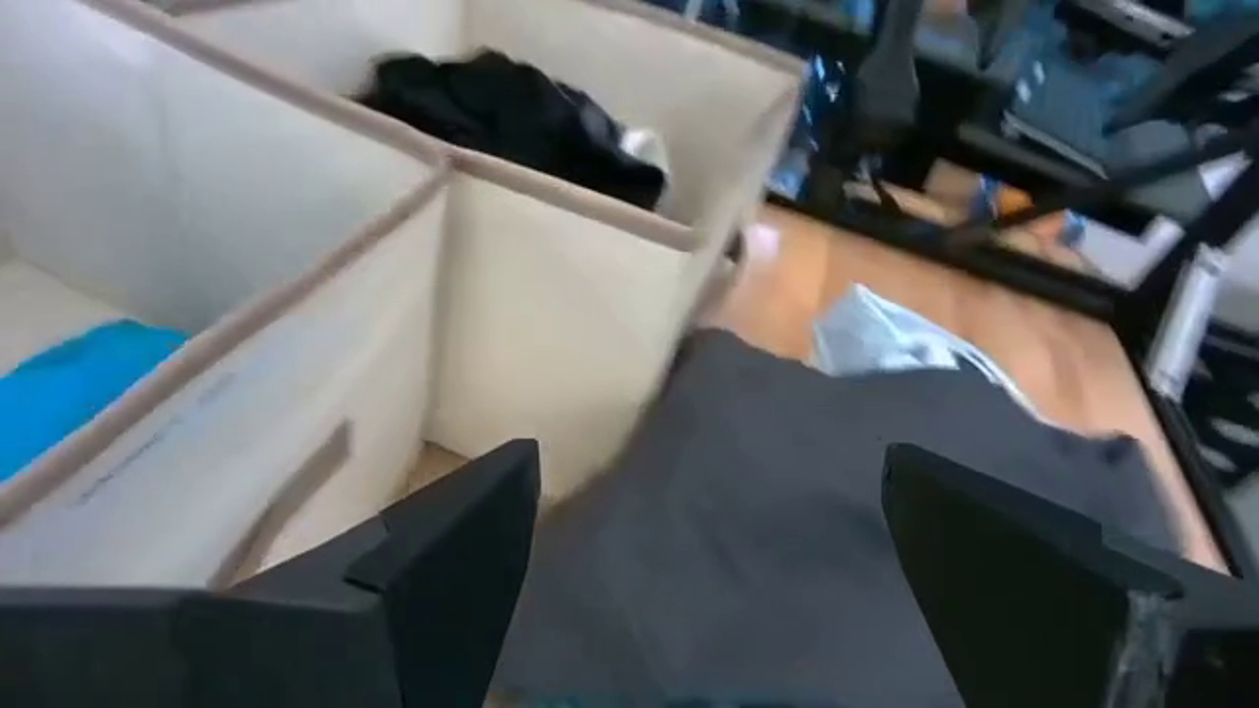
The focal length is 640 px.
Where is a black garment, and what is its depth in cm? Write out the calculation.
Pixel: (486, 105)
Edges: (375, 64), (618, 146)
Size in the image = sqrt((618 - 375)^2 + (146 - 64)^2) = 256 px
Real size: about 15.3 cm
Depth = focal length * real size / size in the image = 640 * 15.3 / 256 = 38.2 cm
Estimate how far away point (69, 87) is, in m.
0.28
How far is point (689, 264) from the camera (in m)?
0.25
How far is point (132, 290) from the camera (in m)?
0.35
